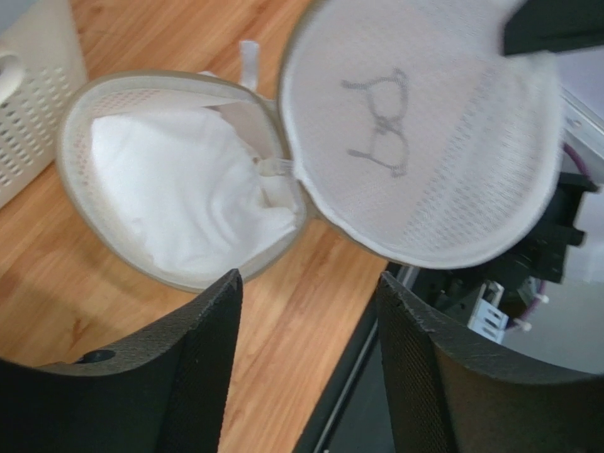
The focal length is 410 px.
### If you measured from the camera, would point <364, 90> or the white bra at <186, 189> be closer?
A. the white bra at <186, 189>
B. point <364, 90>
B

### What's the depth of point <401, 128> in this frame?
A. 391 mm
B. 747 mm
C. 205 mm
C

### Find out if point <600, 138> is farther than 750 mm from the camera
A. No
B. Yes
A

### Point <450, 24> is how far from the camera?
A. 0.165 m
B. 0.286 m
A

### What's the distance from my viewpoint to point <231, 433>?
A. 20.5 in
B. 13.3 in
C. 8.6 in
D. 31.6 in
B

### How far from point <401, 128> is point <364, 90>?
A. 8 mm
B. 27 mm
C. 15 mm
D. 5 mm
B

